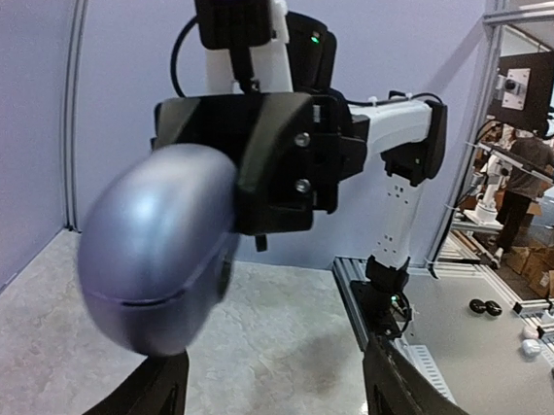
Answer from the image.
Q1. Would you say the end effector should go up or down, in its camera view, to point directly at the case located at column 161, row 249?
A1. up

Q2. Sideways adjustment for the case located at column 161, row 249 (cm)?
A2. 2.1 to the left

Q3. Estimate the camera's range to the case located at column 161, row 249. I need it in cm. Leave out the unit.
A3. 5.8

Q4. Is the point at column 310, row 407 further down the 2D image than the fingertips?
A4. yes

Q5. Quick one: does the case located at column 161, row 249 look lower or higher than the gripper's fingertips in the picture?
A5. higher

